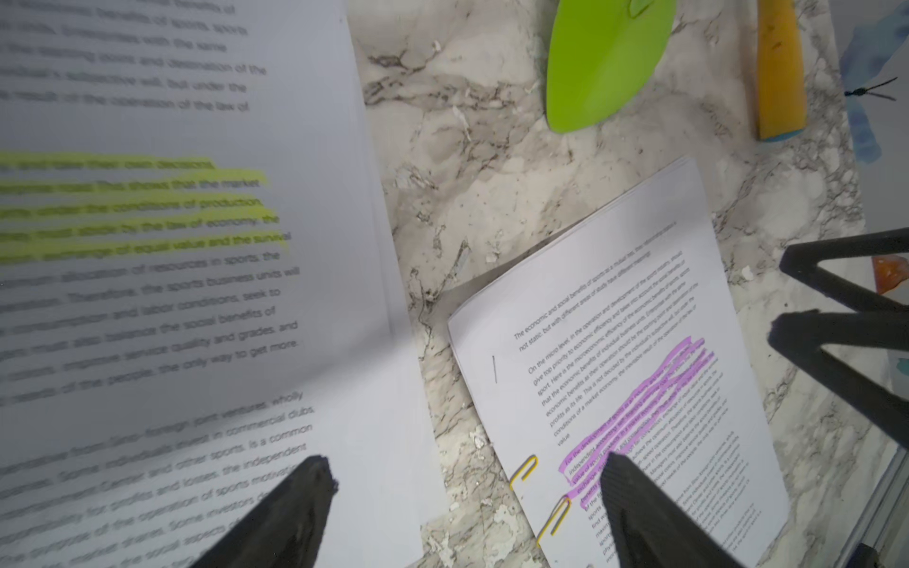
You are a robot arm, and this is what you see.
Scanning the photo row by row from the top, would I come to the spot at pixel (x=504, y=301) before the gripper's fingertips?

Yes.

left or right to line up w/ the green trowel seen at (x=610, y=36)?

Right.

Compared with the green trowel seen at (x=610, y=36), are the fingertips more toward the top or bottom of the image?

Bottom.

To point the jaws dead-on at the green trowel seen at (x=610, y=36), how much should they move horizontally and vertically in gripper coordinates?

0.078 meters right; 0.123 meters up.

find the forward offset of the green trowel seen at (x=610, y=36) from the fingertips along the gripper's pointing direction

0.138 meters.

